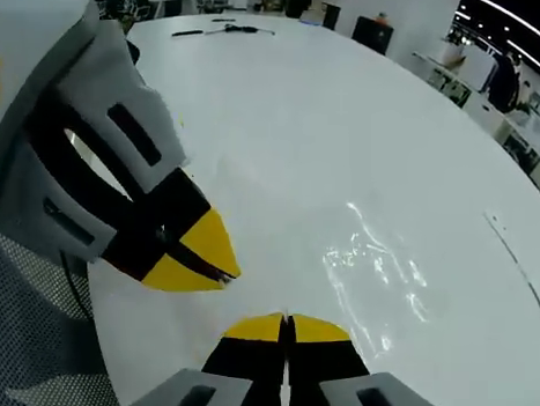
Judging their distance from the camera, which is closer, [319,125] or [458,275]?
[458,275]

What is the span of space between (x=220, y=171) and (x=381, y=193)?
0.708ft

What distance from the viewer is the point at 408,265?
0.241 m

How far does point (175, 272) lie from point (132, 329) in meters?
0.112

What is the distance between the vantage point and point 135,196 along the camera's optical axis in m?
0.092

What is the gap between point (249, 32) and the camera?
32.88 inches

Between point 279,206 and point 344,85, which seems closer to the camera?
point 279,206

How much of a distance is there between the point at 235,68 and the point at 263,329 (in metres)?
0.580

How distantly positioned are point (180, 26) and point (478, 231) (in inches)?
51.83

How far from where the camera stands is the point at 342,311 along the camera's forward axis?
0.662ft

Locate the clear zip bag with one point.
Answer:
(377,264)

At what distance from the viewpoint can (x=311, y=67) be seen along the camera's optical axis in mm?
611

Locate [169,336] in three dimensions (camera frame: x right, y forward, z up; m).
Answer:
(-0.084, 0.167, -0.109)

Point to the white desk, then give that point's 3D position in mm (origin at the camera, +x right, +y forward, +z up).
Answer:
(296, 119), at (45, 400, 143)

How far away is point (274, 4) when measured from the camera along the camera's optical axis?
4.019m

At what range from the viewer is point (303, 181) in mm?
303

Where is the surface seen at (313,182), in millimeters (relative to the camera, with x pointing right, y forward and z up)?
(56, 305, 26)

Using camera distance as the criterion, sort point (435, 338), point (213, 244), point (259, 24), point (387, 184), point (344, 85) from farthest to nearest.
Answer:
1. point (259, 24)
2. point (344, 85)
3. point (387, 184)
4. point (435, 338)
5. point (213, 244)

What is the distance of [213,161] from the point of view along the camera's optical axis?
302 millimetres
